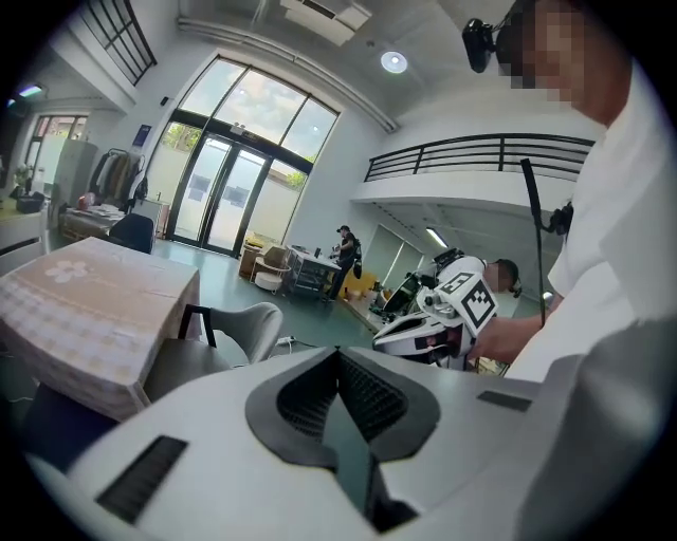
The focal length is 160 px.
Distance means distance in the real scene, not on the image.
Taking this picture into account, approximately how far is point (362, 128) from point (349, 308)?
4662mm

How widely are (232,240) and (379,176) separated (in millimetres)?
3805

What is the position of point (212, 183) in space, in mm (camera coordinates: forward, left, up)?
(2633, 2656, 1864)

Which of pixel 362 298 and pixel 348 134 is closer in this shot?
pixel 348 134

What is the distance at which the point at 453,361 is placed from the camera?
19.7 centimetres

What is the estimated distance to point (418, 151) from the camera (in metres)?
2.65

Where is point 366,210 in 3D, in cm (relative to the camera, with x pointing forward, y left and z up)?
(422.9, -81.7, 166.2)

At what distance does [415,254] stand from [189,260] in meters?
6.70

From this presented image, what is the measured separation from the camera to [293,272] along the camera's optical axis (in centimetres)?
264.7

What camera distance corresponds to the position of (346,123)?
3.23m

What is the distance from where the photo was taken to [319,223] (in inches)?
148.26

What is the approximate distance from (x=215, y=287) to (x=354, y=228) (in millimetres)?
3467

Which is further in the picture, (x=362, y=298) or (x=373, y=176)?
(x=362, y=298)

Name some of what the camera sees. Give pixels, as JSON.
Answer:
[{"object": "chair", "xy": [227, 337]}]

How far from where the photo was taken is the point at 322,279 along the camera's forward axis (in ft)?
9.65

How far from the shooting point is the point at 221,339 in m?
1.17

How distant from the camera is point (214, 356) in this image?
1.947ft

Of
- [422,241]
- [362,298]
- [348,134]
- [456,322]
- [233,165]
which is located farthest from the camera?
[422,241]
